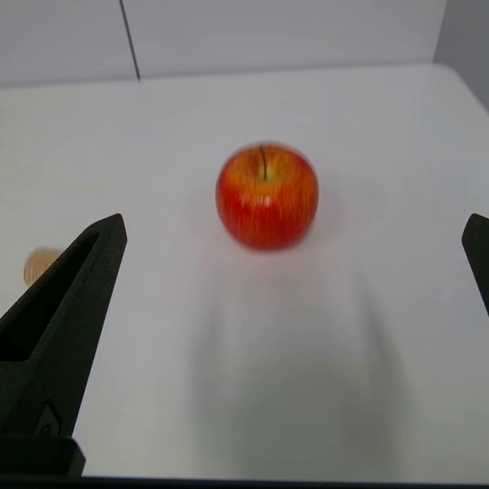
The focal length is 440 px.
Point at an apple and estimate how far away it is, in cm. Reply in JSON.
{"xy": [267, 195], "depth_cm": 31.1}
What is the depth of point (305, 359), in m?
0.283
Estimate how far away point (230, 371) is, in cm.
28.0
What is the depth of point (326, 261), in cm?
34.5
